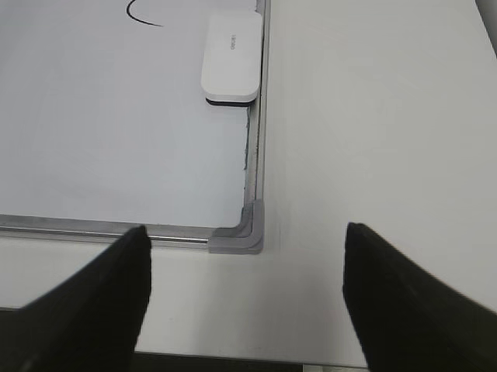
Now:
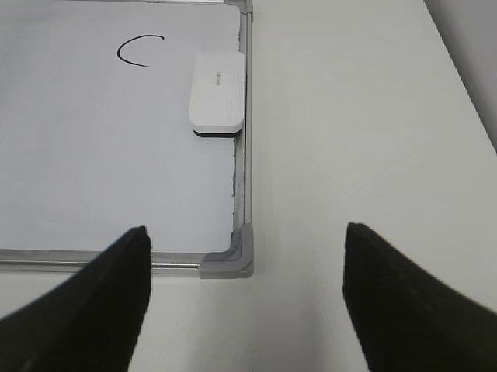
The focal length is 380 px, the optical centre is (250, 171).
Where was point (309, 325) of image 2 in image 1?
[318, 305]
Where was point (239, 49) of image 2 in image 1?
[256, 9]
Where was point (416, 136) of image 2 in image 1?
[442, 110]
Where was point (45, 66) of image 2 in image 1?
[52, 22]
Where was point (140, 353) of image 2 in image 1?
[148, 325]
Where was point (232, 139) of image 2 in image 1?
[246, 109]
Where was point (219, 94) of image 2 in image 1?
[233, 59]
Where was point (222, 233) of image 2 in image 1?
[232, 207]
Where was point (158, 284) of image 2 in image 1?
[166, 257]
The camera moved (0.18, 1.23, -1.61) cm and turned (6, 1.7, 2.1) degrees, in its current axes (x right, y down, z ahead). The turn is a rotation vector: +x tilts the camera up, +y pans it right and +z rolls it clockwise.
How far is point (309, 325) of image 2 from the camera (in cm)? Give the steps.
Match in image 1: (318, 305)
Lens distortion: small
Corrected for the turn = (318, 305) rotated by (-6, -1.7, -2.1) degrees = (315, 348)
Shift in y = 348 - 325 = 23 px
Pixels from centre = 348 - 171 = 177 px
Depth = (focal length * move down - pixels from centre * move ahead) / shift = (380 * 1.23 - 177 * (-1.61)) / 23 = (467.4 - (-284.97)) / 23 = 752.37 / 23 = 32.7 cm
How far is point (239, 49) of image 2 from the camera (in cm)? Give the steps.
Match in image 1: (256, 9)
Lens distortion: small
Corrected for the turn = (256, 9) rotated by (-6, -1.7, -2.1) degrees = (240, 54)
Shift in y = 54 - 49 = 5 px, too small to triangulate
Depth ≈ 53.3 cm
